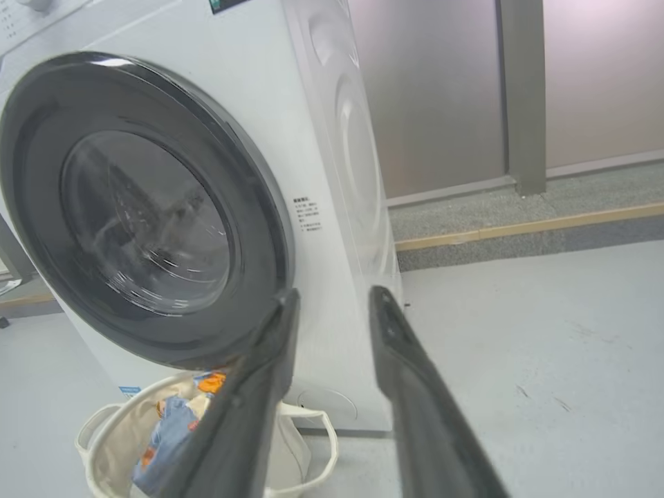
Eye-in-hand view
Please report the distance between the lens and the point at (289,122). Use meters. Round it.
Approx. 0.41m
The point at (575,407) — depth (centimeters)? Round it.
Approx. 60cm
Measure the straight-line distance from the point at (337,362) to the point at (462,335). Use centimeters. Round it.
Approx. 42cm
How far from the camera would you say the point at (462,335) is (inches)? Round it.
Approx. 33in
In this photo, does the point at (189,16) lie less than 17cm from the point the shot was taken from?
No
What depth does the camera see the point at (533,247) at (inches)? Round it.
Approx. 42in
